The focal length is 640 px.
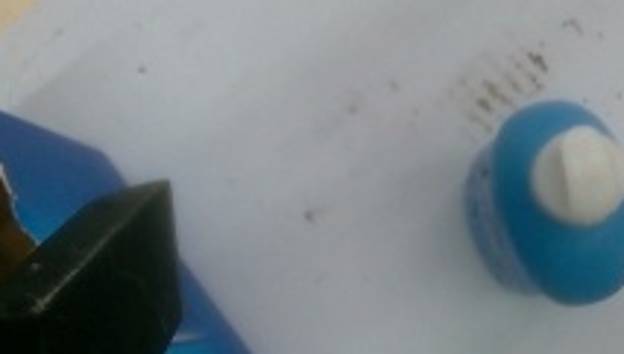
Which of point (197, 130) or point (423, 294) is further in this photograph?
point (197, 130)

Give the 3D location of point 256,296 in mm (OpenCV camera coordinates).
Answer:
(-36, 79, 420)

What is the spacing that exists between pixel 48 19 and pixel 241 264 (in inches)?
8.85

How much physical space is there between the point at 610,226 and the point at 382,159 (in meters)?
0.201

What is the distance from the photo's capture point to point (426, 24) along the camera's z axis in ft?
1.389

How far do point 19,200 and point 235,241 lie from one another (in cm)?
16.8

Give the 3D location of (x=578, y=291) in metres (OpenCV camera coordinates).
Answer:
(0.106, 0.045, 0.244)

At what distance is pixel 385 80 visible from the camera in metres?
0.423

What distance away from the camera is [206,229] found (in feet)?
1.413

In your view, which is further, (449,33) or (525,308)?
(449,33)

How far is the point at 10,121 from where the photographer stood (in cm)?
33.4

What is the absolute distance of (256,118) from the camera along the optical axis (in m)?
0.435

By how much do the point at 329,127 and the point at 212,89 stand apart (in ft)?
0.280

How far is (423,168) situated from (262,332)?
15.0cm

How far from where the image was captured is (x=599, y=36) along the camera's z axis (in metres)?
0.403

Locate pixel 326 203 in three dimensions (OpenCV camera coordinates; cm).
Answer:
(1.0, 1.8, 42.0)

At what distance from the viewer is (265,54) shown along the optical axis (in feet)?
1.441

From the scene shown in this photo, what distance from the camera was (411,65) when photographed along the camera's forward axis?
1.383 ft

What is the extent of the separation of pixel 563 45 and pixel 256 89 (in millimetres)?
206

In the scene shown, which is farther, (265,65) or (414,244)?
(265,65)

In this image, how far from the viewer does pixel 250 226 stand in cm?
42.6
